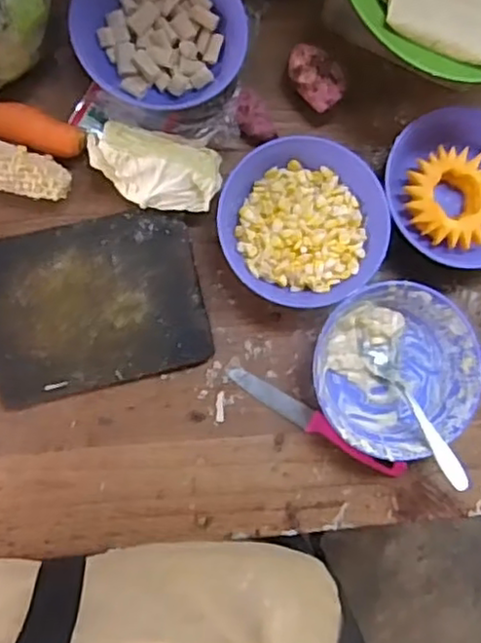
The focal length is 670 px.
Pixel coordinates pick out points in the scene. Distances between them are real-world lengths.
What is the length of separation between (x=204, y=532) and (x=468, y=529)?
115.1 cm

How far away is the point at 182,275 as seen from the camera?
0.59m

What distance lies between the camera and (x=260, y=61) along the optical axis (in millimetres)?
635

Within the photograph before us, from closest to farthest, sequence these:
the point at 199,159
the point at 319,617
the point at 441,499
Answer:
the point at 319,617 → the point at 199,159 → the point at 441,499

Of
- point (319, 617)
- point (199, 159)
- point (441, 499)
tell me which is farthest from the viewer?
point (441, 499)

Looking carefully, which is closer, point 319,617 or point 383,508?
point 319,617

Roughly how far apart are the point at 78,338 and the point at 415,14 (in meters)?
0.40

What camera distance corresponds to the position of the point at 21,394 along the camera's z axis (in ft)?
1.90

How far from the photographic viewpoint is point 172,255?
59.1cm

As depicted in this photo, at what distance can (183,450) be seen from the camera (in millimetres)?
597

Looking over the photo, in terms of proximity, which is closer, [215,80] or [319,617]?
[319,617]

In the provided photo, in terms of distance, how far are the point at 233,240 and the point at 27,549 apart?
305 millimetres

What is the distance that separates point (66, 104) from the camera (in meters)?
0.62

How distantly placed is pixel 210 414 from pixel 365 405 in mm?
142

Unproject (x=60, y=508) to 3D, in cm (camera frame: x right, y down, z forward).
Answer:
(-14.8, 15.3, 58.6)

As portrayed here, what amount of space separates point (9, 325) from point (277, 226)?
245 mm

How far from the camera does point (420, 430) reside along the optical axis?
1.964 feet

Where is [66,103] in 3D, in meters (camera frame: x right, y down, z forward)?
(-0.161, -0.203, 0.618)

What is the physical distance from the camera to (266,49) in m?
0.64

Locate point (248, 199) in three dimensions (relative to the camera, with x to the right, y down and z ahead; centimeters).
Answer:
(0.8, -11.1, 60.2)

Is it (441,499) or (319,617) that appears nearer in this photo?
(319,617)

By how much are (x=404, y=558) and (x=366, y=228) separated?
3.724 ft

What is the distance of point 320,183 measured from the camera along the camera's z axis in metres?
0.61
